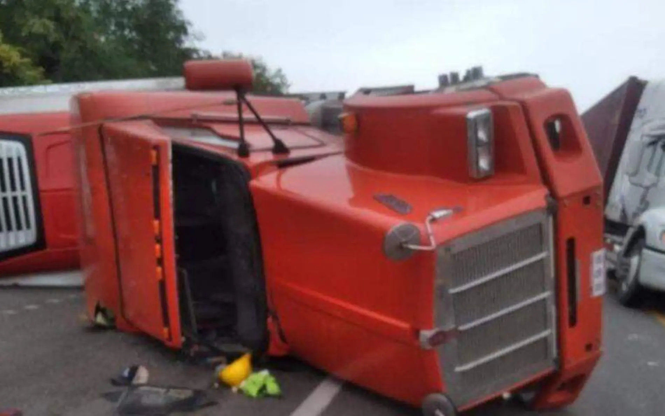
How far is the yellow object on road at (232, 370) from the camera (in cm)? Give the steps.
Edges: (217, 377), (251, 357)
Actual size: about 23.4 cm
Apparent size = sqrt((251 - 217)^2 + (377 - 357)^2) = 39 px
Focal length: about 1150 px
Depth = focal length * actual size / apparent size = 1150 * 23.4 / 39 = 690.0 cm
